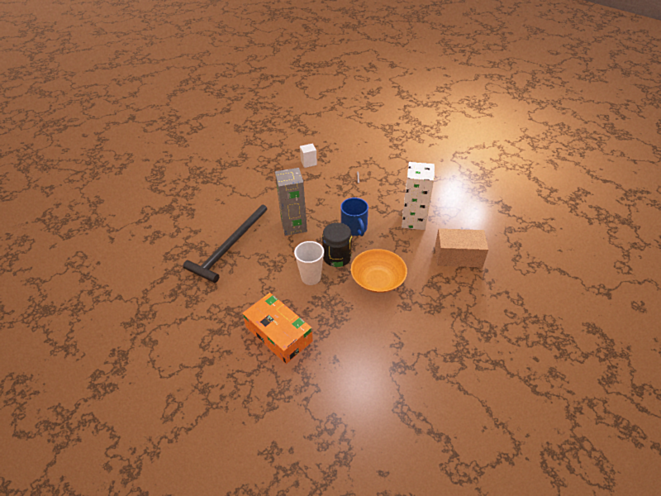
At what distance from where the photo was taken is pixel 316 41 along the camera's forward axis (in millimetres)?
2405

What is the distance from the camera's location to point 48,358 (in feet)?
3.83

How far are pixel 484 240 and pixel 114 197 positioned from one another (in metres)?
1.19

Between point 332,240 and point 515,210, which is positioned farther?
point 515,210

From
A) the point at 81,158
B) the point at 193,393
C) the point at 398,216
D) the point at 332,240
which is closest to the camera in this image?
the point at 193,393

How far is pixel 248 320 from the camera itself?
3.846 feet

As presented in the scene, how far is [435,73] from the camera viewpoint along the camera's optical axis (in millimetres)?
2148

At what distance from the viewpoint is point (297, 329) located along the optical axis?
1.14m

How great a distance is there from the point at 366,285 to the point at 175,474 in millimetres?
639

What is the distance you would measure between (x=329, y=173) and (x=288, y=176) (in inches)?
13.63

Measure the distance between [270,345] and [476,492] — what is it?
54.2 centimetres

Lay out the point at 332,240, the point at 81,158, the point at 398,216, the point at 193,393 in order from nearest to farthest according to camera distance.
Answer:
the point at 193,393, the point at 332,240, the point at 398,216, the point at 81,158

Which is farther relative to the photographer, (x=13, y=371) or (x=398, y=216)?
(x=398, y=216)

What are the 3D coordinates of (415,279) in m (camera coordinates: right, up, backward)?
(0.235, -0.086, -1.319)

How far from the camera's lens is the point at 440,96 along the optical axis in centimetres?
200.5

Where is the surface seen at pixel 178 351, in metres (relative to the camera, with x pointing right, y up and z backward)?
(-0.374, -0.256, -1.174)

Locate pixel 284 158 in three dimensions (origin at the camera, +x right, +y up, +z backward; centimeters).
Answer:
(-16.6, 32.5, -172.2)

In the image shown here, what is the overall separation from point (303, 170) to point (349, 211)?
0.30 m

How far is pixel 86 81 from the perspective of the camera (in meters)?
2.16

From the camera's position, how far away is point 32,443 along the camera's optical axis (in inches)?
40.32

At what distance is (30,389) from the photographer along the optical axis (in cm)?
111.1

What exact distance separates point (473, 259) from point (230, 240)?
69.8 centimetres
